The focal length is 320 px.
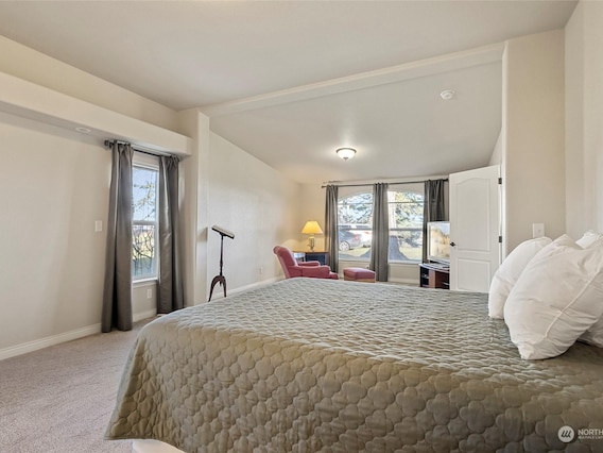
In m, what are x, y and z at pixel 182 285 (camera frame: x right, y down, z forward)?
(-1.55, 0.76, 4.06)

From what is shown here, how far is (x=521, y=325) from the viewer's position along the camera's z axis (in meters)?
1.07

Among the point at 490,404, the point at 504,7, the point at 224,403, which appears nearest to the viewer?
the point at 490,404

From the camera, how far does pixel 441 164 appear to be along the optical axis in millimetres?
5723

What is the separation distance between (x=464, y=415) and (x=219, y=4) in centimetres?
267

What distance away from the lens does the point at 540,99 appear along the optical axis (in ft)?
8.42

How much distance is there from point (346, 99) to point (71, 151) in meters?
3.04

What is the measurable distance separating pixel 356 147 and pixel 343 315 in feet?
13.6

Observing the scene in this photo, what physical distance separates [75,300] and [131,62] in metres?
2.41

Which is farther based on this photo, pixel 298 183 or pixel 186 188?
pixel 298 183

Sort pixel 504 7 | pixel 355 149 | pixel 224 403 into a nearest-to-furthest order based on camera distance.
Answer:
pixel 224 403 < pixel 504 7 < pixel 355 149

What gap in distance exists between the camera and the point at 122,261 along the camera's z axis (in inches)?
134

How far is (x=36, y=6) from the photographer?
2.25 m

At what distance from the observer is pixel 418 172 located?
20.5 ft

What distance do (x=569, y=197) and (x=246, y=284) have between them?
4663 millimetres

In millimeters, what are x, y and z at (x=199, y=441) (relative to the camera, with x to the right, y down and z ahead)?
(-406, 851, 1245)

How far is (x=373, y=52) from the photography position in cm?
284

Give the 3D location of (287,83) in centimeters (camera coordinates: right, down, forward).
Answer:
(-16, -155, 342)

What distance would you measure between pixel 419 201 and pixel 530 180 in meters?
4.10

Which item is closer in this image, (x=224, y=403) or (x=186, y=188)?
(x=224, y=403)

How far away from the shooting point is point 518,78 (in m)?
2.63

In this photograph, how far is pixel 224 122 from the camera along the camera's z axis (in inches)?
182

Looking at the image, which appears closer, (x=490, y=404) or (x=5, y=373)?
(x=490, y=404)
